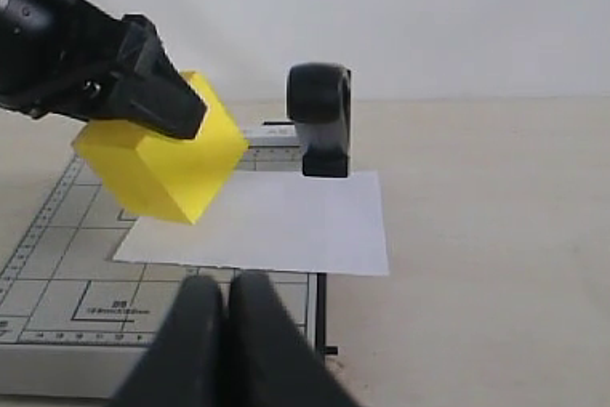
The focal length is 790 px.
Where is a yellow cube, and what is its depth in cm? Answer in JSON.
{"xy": [160, 177], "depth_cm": 41.3}
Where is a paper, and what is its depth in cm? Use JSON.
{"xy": [271, 220], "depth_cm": 46.2}
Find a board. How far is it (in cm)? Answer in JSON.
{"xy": [68, 316], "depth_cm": 39.8}
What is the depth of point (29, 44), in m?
0.359
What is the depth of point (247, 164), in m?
0.523
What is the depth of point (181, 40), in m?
0.693
